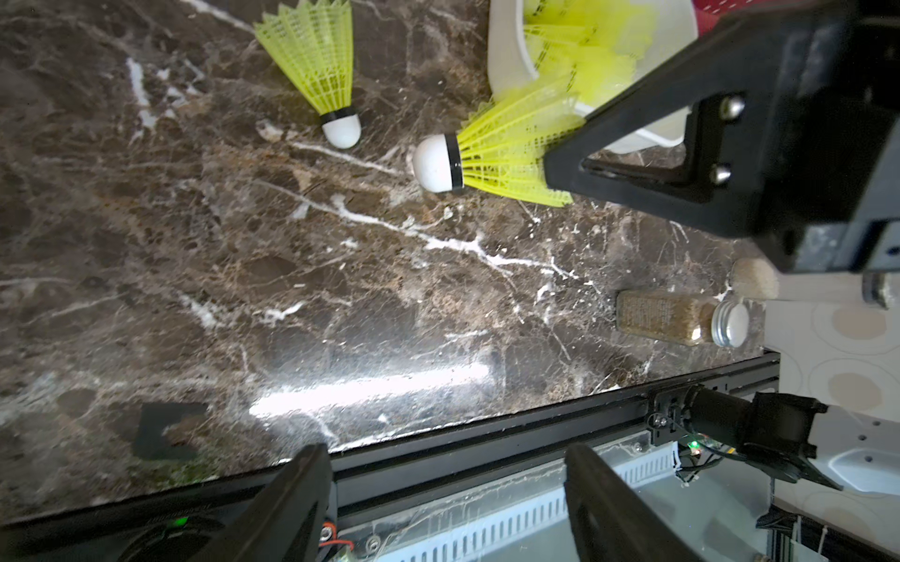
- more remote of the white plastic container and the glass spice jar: glass spice jar
